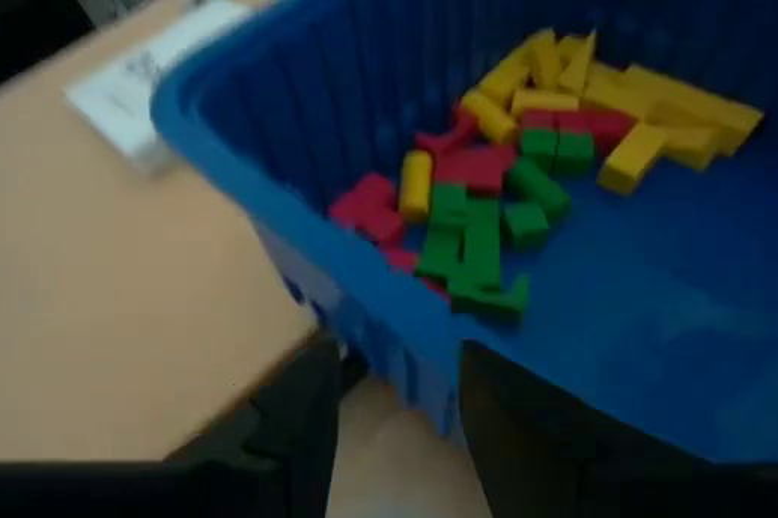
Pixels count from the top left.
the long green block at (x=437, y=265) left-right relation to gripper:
right
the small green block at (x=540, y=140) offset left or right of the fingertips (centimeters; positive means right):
+15.6
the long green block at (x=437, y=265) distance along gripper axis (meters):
0.287
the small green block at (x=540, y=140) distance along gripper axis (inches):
14.4
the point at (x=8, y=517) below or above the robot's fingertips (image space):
below
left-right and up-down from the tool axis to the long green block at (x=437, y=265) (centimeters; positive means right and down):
(+5.4, +7.5)
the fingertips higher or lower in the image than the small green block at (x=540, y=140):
lower
